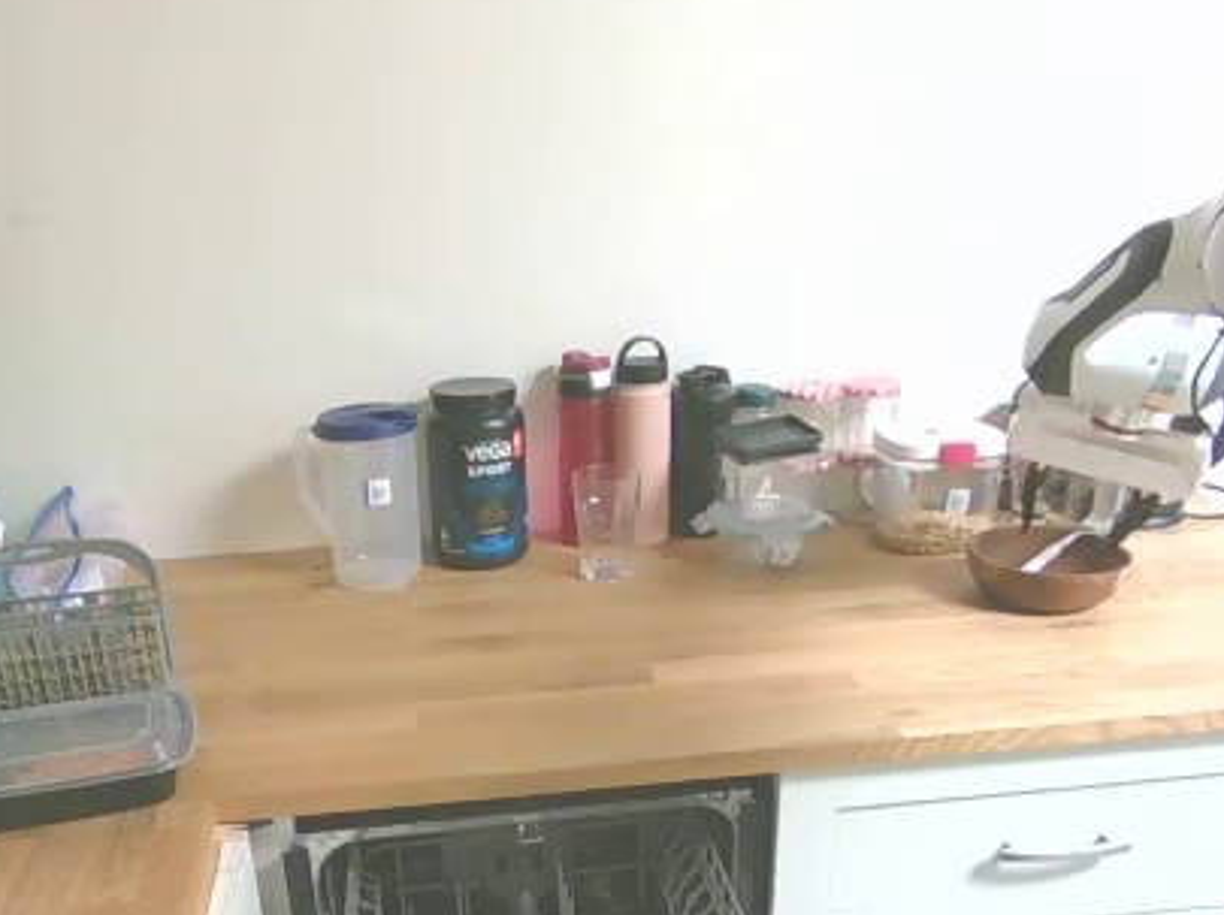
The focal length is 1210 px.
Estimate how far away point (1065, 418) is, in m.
1.267
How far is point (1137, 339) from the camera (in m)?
1.091
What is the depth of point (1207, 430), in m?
1.198
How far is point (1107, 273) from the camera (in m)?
1.009
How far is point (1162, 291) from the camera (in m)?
0.950
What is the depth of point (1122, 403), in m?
1.122
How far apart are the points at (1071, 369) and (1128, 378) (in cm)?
5.0
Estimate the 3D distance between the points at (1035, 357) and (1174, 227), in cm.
19.4
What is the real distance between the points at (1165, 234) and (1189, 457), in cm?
37.3
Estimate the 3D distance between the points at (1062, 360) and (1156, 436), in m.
0.208
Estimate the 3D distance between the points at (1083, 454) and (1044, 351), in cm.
22.2
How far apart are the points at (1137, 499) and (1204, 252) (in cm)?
44.1
